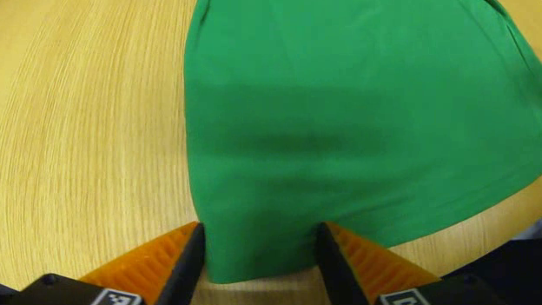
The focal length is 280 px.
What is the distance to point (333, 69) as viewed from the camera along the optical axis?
17.4cm

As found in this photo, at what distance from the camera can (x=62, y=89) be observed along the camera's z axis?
16.8 cm

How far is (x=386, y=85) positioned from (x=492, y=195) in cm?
12.1

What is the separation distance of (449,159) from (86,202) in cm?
23.6

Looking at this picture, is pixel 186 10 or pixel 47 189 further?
pixel 186 10

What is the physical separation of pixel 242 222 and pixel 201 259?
32 mm

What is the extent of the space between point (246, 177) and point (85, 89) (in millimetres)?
143

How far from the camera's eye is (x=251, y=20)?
7.38 inches

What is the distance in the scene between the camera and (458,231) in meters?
0.146

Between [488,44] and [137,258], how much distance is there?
1.098 feet

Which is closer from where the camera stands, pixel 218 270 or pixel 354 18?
pixel 218 270

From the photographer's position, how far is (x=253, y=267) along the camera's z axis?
0.462 feet

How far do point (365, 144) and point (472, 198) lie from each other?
0.091m

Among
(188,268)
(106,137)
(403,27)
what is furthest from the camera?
(403,27)

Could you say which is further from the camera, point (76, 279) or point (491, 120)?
point (491, 120)

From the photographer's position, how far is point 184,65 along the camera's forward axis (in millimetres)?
172

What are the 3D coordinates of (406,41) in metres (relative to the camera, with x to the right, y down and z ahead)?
(0.110, -0.097, 0.186)

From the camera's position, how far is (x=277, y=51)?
17.8 cm

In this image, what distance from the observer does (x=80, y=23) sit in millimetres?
190

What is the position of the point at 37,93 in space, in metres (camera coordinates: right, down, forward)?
(-0.195, -0.048, 0.166)

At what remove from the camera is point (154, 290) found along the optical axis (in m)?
0.083

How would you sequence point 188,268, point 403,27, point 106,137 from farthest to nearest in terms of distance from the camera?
point 403,27, point 106,137, point 188,268

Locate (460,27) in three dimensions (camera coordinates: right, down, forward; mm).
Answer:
(188, -131, 198)
